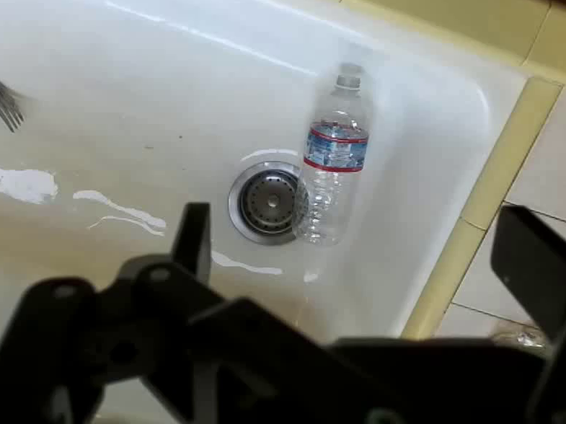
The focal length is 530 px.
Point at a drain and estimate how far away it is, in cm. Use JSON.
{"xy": [263, 192], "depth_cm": 64.7}
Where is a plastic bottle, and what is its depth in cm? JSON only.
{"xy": [337, 138], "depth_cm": 56.7}
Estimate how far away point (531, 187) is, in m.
0.466
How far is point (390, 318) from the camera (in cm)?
54.4
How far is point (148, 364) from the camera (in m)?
0.116
